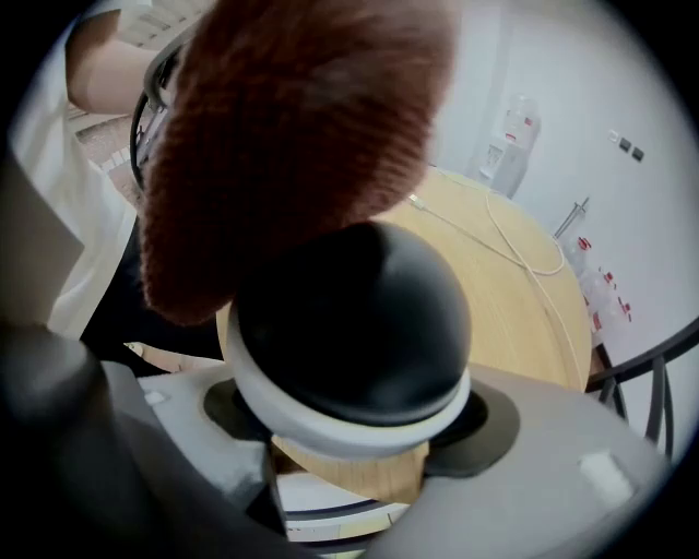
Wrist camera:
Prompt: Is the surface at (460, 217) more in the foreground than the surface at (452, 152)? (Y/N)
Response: Y.

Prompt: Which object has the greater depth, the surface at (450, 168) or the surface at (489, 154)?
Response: The surface at (450, 168).

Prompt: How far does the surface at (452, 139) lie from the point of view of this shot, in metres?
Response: 1.34 metres.

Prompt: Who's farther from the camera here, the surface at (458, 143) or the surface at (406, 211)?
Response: The surface at (458, 143).

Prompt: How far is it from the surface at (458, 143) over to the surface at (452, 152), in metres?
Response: 0.13 metres.

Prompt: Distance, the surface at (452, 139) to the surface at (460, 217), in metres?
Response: 2.02 metres.

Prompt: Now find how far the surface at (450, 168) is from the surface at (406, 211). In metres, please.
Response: 2.02 metres.

